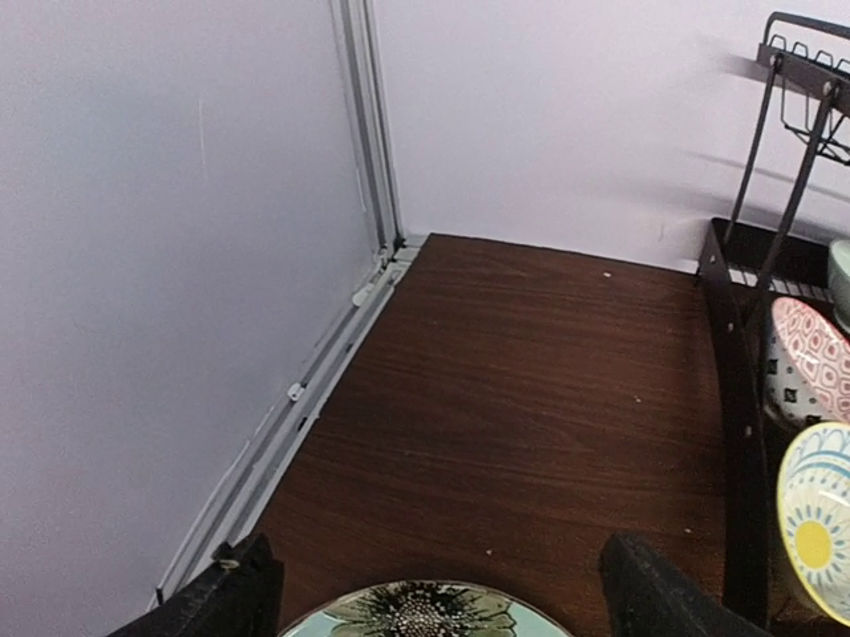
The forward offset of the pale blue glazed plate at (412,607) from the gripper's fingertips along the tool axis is 64 mm.
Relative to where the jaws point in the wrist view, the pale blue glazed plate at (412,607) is 134 mm down.
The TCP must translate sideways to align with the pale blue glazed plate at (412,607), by 16 mm to the left.
